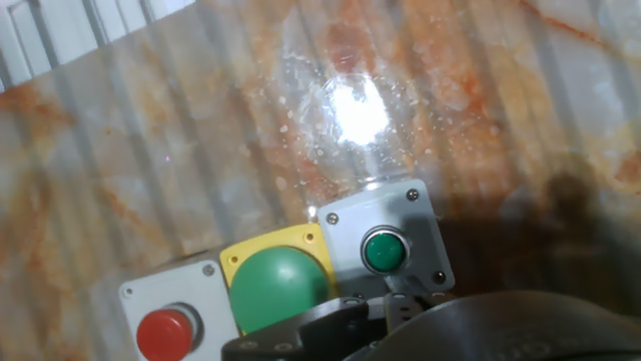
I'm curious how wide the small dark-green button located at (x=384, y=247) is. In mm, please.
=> From the image, the width of the small dark-green button located at (x=384, y=247) is estimated at 24 millimetres.
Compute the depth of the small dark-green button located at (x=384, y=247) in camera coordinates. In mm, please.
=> The camera sees the small dark-green button located at (x=384, y=247) at a depth of 268 millimetres.
